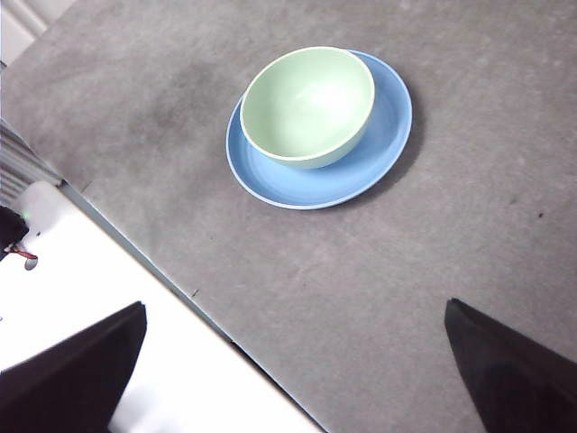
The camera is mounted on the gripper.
Input: Tell me the gap between the fingertips and the green bowl @ (307, 105). Measure in centimeters. No need to be exact. Leave out the unit.
Output: 36
Input: right of the claw: the blue plate @ (285, 187)? Answer yes or no.
Output: no
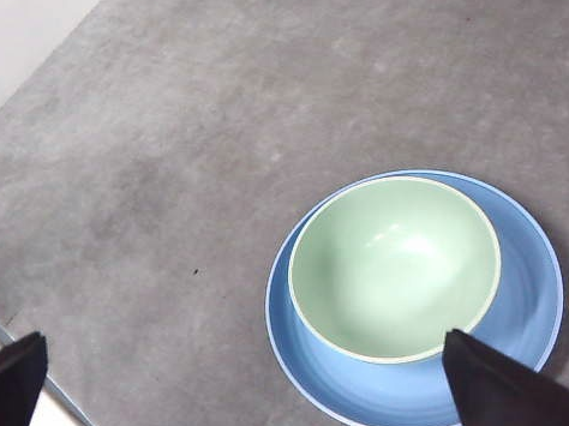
Input: Tell me the gap between the fingertips and the green bowl @ (396, 264). Measure in centimeters. No need to be exact. Leave out the unit.
Output: 31
Input: right of the claw: the blue plate @ (401, 400)? Answer yes or no.
Output: yes
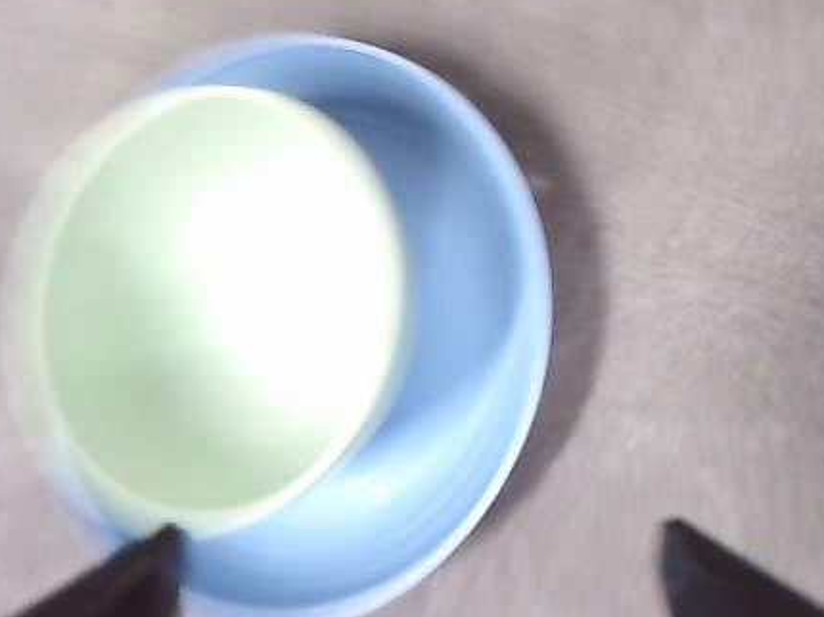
Input: Tell me the gap between the fingertips and the blue plate @ (357, 541). Measure in centimeters. No need to be exact. Leave out the unit.
Output: 16
Input: right of the claw: the green bowl @ (207, 326)? Answer yes or no.
Output: no
